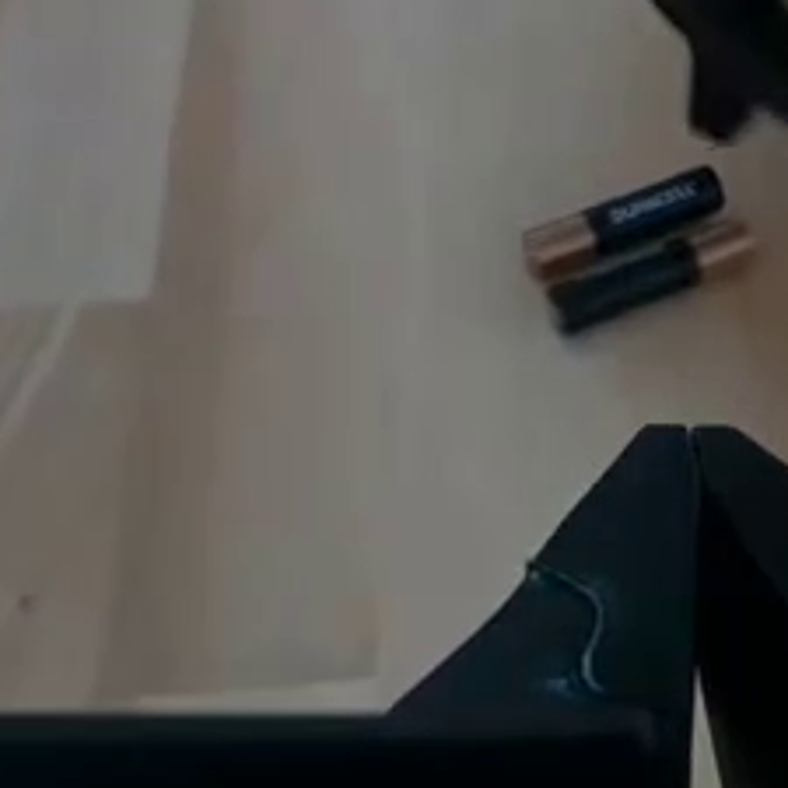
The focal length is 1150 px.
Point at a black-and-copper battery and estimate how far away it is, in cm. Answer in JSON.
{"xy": [681, 201], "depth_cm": 23.4}
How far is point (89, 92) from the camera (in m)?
0.26
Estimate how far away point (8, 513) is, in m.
0.21
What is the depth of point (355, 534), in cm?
20.6
